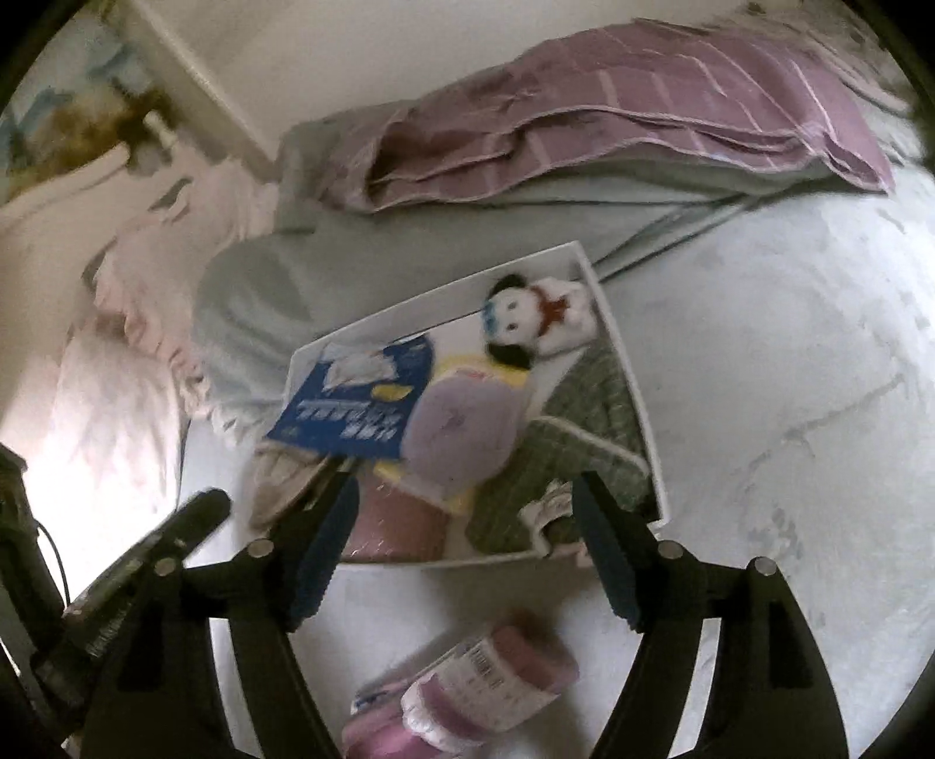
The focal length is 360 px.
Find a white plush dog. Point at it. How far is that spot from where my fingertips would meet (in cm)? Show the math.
Where the fingertips would meet: pixel (467, 483), depth: about 12.9 cm
White plush dog: pixel (547, 317), depth: about 21.8 cm
Forward = object depth - fingertip depth = 21.8 - 12.9 = 8.9 cm
Right of the fingertips: about 5.1 cm
Down from the fingertips: about -7.9 cm
Straight-line distance = sqrt(forward^2 + right^2 + down^2) = sqrt(8.9^2 + 5.1^2 + (-7.9)^2) = 12.9 cm
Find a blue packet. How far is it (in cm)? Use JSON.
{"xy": [355, 404], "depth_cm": 23.2}
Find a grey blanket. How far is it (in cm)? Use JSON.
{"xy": [329, 267], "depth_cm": 27.5}
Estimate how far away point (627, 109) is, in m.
0.17
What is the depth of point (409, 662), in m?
0.17
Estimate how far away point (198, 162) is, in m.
0.72
